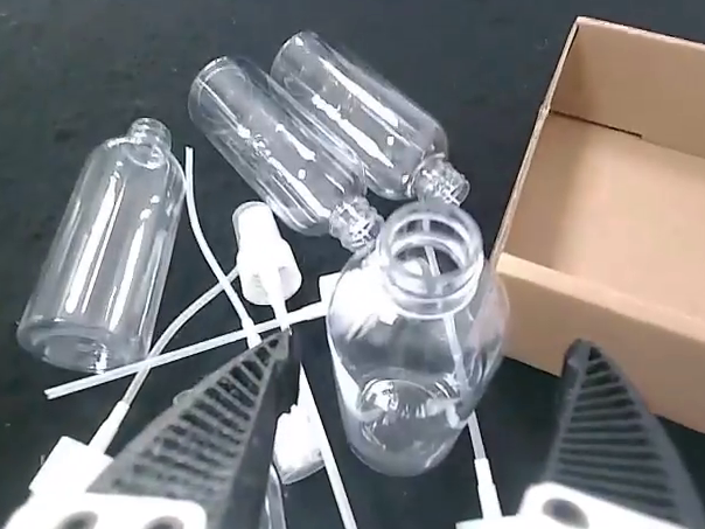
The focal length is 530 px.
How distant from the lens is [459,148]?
0.830ft

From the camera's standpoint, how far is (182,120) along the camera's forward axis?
0.862 feet

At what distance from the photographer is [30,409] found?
0.618ft

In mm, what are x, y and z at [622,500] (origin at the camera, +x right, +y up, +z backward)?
(38, -33, -76)

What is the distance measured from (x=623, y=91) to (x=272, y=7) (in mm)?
197

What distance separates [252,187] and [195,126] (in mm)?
58

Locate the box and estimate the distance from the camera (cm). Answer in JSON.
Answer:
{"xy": [628, 188], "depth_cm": 24.1}

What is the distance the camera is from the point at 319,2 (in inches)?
12.25

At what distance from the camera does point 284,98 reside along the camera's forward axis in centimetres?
23.3

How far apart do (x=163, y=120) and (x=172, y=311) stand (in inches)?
4.26

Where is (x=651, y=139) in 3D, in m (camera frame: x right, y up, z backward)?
(0.141, 0.059, -0.253)

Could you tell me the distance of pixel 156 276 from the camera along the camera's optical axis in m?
0.210

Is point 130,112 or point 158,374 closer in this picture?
point 158,374

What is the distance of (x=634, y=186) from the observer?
24.1cm

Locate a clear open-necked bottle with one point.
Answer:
(417, 341)

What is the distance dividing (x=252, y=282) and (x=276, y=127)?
0.215 feet

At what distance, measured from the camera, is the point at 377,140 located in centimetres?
22.4
